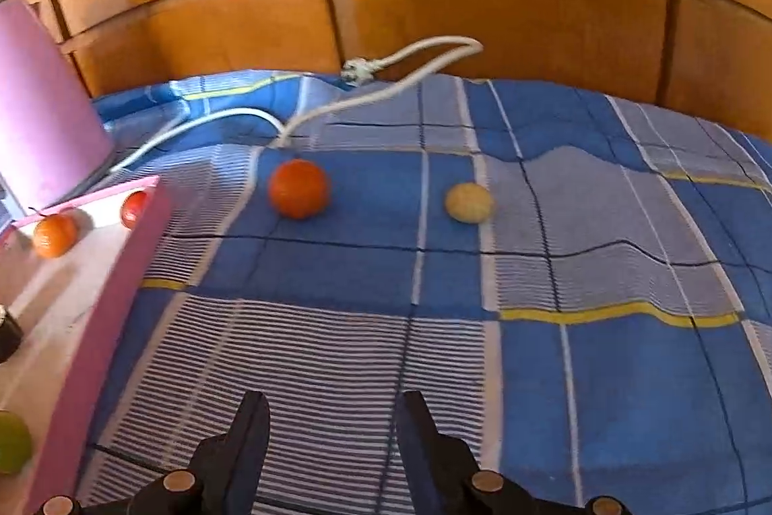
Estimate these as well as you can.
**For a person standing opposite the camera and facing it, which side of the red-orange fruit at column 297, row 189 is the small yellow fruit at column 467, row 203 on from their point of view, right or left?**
left

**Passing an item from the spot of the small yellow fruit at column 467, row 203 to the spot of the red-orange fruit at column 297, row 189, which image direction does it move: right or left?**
left

